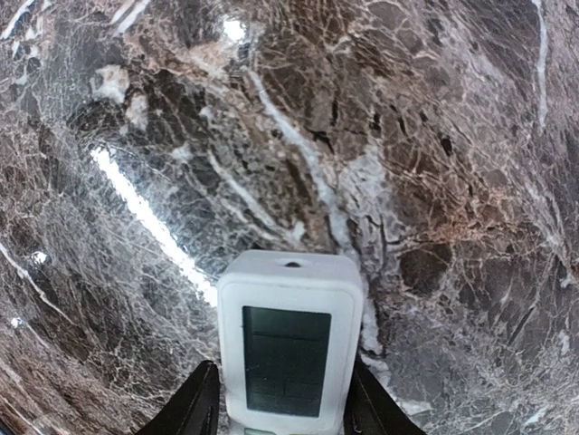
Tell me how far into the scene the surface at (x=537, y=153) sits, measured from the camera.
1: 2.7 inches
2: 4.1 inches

1

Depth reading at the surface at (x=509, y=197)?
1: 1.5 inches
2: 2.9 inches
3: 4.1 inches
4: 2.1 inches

2

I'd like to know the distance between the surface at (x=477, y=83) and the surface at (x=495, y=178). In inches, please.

1.1 inches

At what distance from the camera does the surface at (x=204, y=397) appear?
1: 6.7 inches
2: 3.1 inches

2

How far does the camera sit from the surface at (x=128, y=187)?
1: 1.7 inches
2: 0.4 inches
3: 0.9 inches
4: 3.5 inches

4

